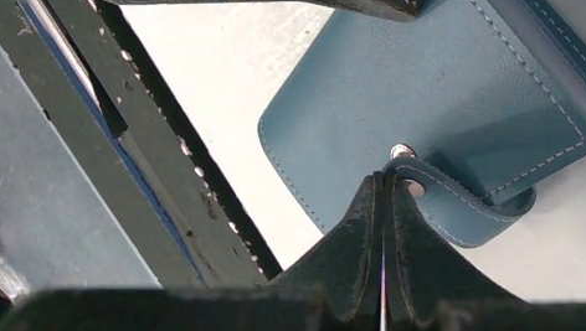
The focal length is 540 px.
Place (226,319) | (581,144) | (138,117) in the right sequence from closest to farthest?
1. (226,319)
2. (581,144)
3. (138,117)

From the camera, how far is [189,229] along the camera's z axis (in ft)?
1.05

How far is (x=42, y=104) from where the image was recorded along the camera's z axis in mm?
363

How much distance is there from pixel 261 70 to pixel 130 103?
0.350 ft

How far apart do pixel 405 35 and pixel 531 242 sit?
0.276 feet

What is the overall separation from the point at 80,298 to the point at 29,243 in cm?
56.5

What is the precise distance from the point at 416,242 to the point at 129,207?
28.8 cm

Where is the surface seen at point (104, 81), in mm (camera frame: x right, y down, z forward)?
(-98, -45, 303)

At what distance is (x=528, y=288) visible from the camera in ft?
0.58

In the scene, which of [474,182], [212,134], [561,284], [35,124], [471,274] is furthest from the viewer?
[35,124]

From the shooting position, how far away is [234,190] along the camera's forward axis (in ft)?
0.90

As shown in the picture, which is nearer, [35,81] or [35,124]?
[35,81]

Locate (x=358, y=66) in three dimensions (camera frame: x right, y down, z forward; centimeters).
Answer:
(1.8, -2.8, 14.9)

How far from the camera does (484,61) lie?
12.2cm

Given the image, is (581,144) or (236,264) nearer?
(581,144)

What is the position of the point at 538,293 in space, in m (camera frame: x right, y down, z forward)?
(0.084, 0.045, 0.176)

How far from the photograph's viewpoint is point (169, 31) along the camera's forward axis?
0.24 meters

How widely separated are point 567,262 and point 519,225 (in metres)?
0.02

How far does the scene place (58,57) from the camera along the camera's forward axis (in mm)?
320

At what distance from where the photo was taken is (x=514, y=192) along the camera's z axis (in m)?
0.13

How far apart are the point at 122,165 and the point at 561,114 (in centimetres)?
27.0

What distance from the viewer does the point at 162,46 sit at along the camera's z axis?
10.04 inches

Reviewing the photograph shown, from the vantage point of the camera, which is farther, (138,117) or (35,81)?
(35,81)
